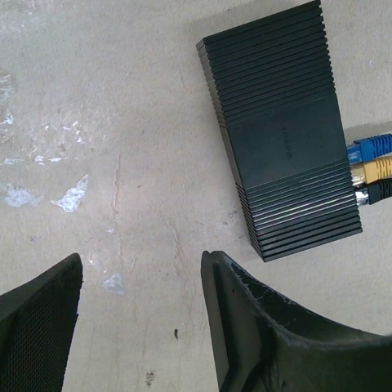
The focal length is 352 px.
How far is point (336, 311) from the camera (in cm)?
26.7
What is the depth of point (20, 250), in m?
0.246
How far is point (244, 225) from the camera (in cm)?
24.6
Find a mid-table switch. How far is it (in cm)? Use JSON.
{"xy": [284, 132], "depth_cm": 20.2}
